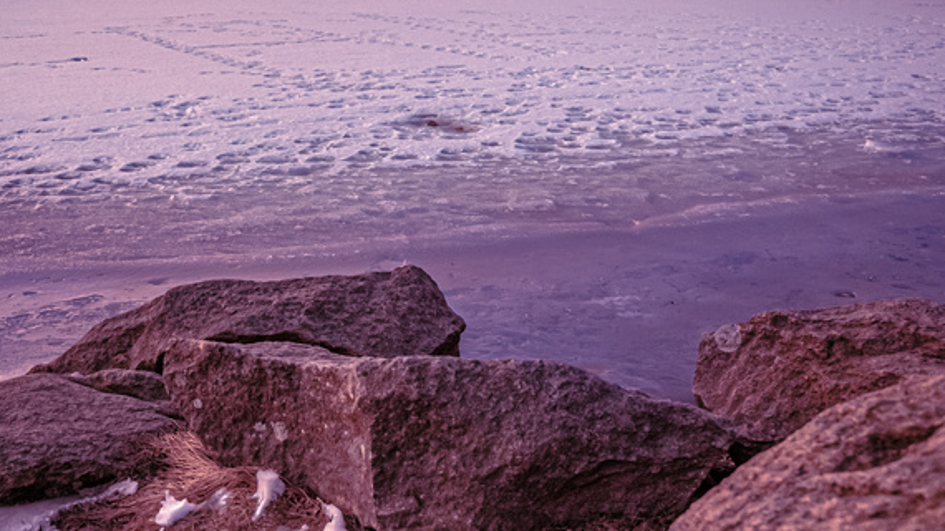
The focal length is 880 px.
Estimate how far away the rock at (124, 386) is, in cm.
308.4
